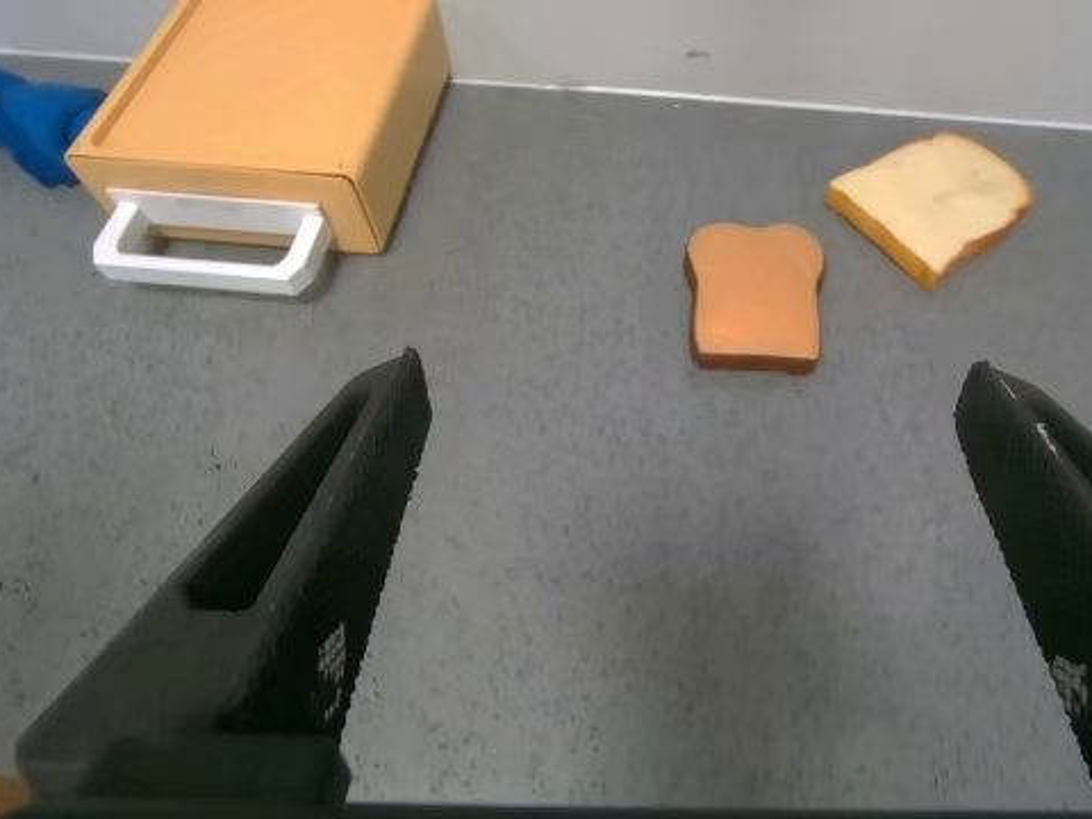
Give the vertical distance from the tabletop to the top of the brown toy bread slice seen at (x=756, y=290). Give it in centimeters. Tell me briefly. It reaches 2.3 cm.
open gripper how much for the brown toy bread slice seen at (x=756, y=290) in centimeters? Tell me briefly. 8.2 cm or so.
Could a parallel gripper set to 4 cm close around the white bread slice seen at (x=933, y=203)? Nope
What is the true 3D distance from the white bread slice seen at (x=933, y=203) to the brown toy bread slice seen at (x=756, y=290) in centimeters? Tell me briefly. Roughly 16.2 cm in a straight line.
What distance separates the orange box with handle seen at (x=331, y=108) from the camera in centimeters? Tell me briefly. Around 50.9 cm.
